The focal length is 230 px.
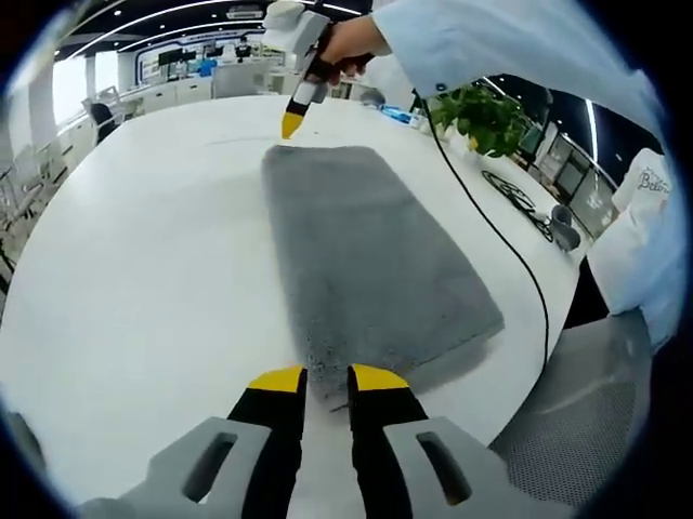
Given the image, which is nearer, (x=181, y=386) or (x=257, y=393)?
(x=257, y=393)

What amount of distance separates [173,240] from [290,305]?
14.6 cm

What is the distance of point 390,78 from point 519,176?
247.9 cm

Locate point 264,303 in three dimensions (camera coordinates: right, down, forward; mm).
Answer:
(-61, 31, 175)

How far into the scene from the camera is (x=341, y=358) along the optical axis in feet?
0.485

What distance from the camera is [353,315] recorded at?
0.559ft

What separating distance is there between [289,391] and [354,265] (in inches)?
5.40

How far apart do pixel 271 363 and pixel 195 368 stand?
5.8 cm

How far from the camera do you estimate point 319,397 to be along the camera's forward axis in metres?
0.138

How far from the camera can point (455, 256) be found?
23.3 centimetres

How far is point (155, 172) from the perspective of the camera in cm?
26.6

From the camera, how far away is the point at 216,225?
0.714ft

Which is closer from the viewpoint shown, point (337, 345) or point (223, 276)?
point (337, 345)

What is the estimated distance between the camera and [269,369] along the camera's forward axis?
0.143m

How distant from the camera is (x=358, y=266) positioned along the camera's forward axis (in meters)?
0.204

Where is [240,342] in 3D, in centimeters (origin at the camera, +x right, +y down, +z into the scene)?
(-7.3, 5.7, 15.0)

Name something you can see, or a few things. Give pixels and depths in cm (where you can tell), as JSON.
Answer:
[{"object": "potted plant", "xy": [487, 117], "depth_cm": 49.2}, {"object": "white sleeve", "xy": [487, 49]}, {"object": "white tabletop", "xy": [141, 270]}]

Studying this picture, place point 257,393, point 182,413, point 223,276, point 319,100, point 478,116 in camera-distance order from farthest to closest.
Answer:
point 478,116
point 319,100
point 223,276
point 182,413
point 257,393
